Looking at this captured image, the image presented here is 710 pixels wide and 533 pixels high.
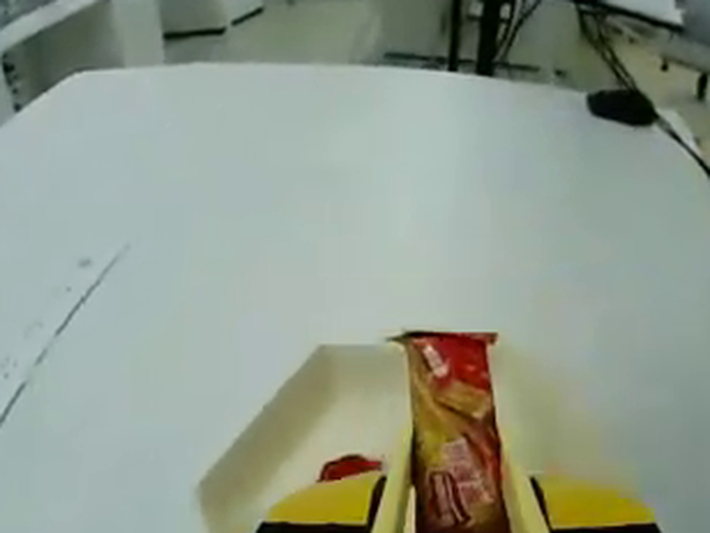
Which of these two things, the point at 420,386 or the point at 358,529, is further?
the point at 420,386

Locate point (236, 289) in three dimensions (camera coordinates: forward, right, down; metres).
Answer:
(0.375, -0.094, 0.018)

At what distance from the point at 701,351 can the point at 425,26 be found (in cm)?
225.6

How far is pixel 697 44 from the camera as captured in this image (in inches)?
74.40

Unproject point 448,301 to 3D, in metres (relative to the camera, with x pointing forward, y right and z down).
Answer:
(0.346, 0.067, 0.025)

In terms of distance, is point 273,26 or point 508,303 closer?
point 508,303

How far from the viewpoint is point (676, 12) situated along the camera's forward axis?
574mm

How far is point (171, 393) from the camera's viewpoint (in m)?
0.309

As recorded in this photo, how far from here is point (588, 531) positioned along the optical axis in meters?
0.071

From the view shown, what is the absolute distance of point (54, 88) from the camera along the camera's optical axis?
860 millimetres

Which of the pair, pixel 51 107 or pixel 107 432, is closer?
pixel 107 432

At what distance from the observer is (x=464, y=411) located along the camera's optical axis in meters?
0.135

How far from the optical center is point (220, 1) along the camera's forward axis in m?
3.439

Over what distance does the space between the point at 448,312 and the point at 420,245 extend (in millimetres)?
75

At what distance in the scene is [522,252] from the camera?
37.7 centimetres

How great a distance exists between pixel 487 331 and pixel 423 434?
0.203 metres

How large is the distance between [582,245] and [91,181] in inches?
21.68

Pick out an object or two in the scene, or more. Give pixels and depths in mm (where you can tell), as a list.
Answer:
- white hexagonal container (282, 428): 265 mm
- red-and-gold wrapped snack (455, 451): 126 mm
- small red candy (349, 469)
